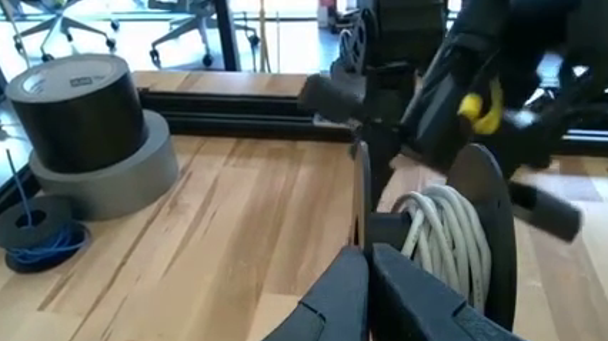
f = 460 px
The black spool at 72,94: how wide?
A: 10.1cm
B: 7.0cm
A

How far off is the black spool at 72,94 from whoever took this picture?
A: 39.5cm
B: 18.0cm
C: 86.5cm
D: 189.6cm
A

